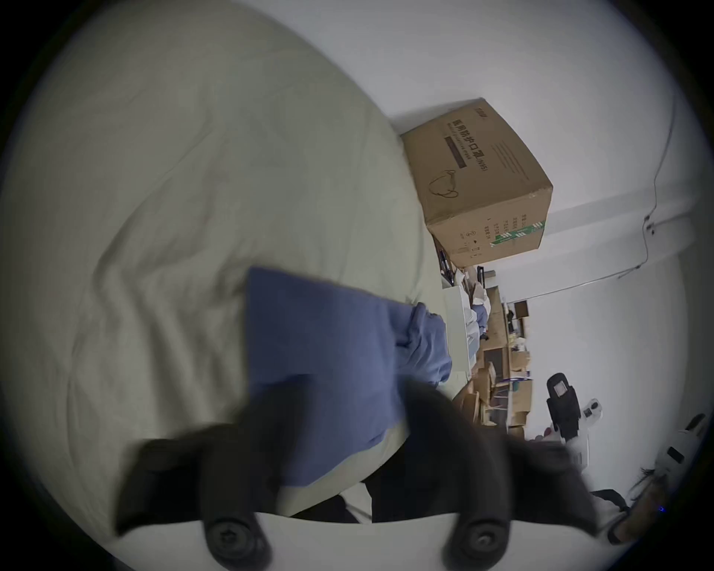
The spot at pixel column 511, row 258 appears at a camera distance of 230.5 cm.
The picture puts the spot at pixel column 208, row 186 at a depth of 14.2 cm.
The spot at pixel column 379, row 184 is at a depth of 45.1 cm.
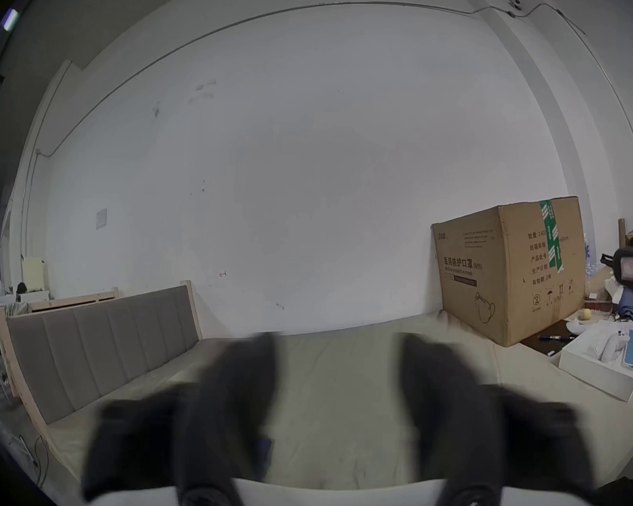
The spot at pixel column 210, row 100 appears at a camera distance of 131.6 cm.
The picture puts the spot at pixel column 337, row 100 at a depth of 120.6 cm.
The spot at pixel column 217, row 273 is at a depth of 130.1 cm.
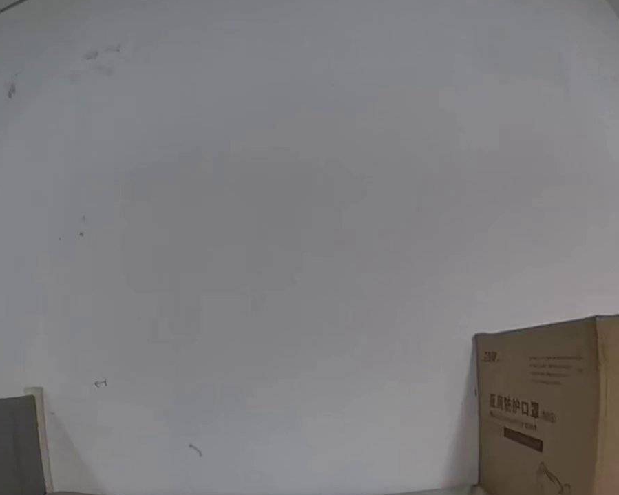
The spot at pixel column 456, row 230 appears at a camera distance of 128.8 cm.
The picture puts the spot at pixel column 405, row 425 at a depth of 110.5 cm.
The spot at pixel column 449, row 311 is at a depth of 121.0 cm.
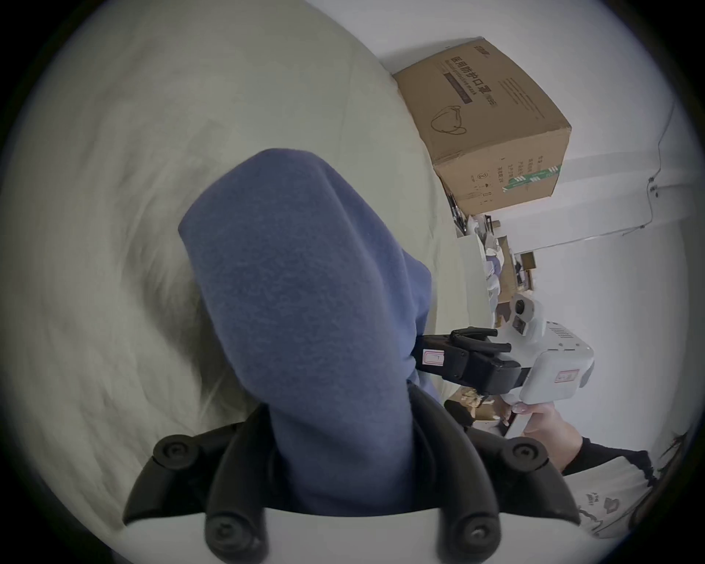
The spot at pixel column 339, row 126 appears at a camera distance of 18.4 cm.
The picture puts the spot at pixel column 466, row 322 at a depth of 48.2 cm.
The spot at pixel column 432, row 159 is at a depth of 54.3 cm.
